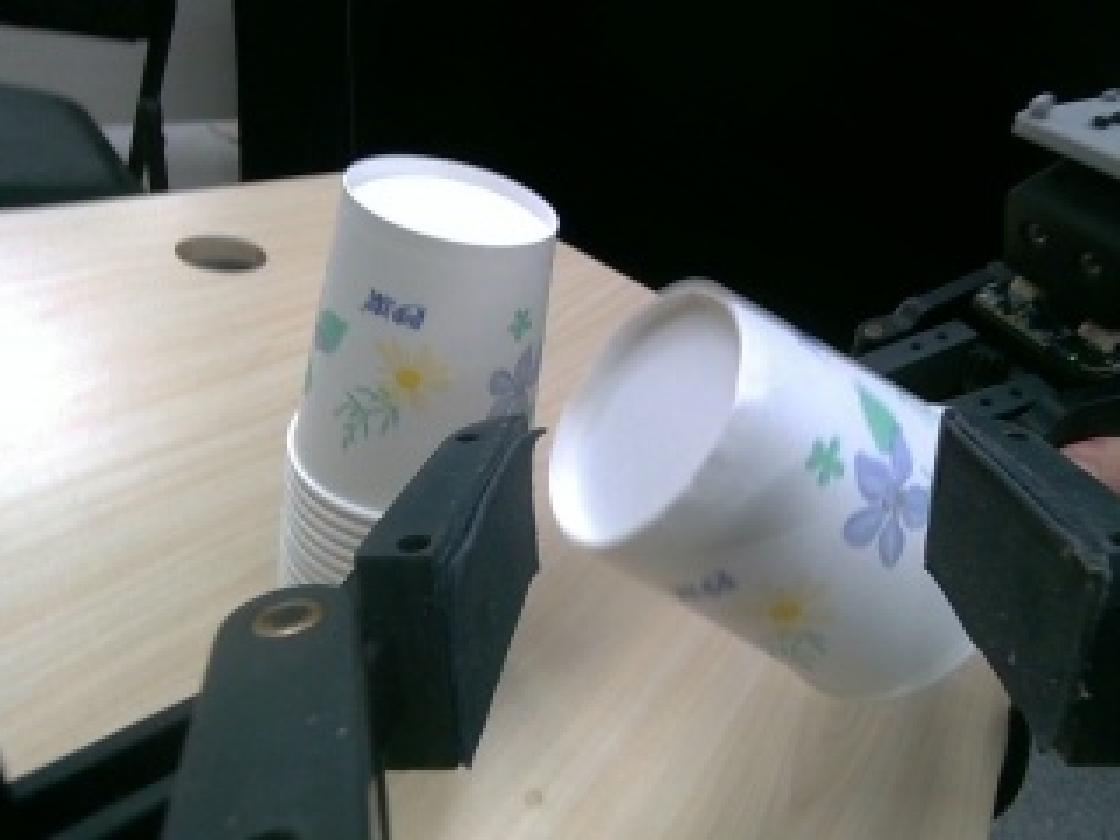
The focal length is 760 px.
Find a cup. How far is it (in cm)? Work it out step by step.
Position in the image: (432, 309)
Opposite edges: (308, 352), (534, 402)
Size in the image = √((534 − 308)² + (402 − 352)²) = 231 px
Physical size ≈ 5.9 cm
Depth = focal length × physical size ÷ size in the image = 760 × 5.9 ÷ 231 = 19.4 cm
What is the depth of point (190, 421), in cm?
34.9
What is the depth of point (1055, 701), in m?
0.076
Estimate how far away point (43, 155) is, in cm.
94.1
